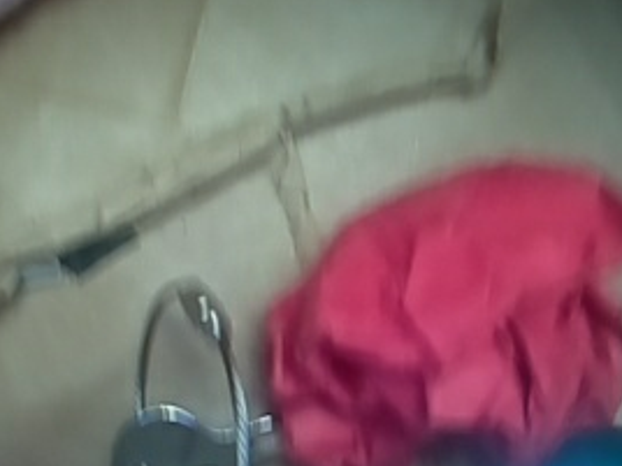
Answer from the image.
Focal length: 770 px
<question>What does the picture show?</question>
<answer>A blurry close view of a crumpled pinkish-red cloth on a pale surface, with a looped metallic object near the bottom edge.</answer>
<question>distance from camera to the spot at pixel [581, 28]?</question>
<answer>5.7in</answer>
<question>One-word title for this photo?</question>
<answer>Fabric</answer>
<question>how far away is the crumpled red cloth at [460, 311] from the spot at pixel [581, 28]</question>
<answer>2.9in</answer>
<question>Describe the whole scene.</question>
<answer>A bunched-up pinkish-red cloth fills the lower right of a blurry view, in front of a pale, beige-grey surface. A long, thin brownish strip with a dark section runs diagonally across the surface. At the bottom, a dark piece with shiny metallic loops, probably part of the gripper, pokes into view, and a bit of blue shows in the lower right corner.</answer>
